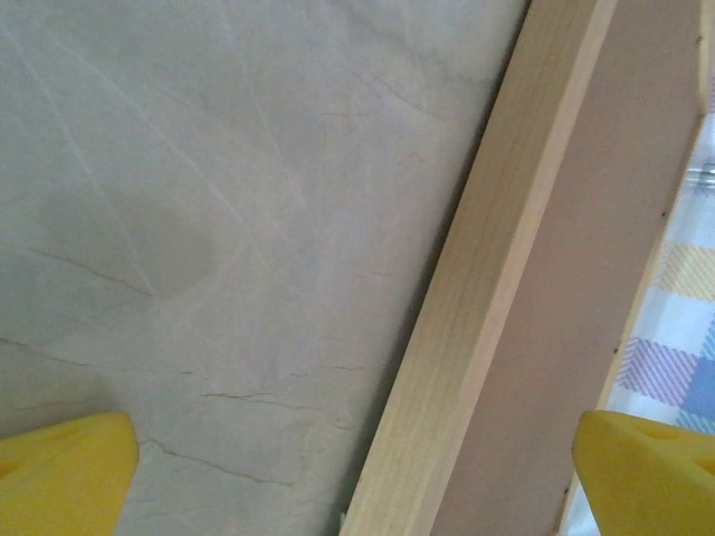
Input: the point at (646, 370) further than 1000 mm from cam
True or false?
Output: False.
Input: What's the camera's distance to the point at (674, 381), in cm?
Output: Approximately 68.6 cm.
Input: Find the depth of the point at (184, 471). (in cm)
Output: Approximately 11.1 cm.
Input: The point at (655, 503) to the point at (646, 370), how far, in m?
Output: Approximately 0.784 m.
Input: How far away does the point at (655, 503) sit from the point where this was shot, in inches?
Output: Approximately 2.8 in.
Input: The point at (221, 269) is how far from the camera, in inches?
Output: Approximately 4.1 in.
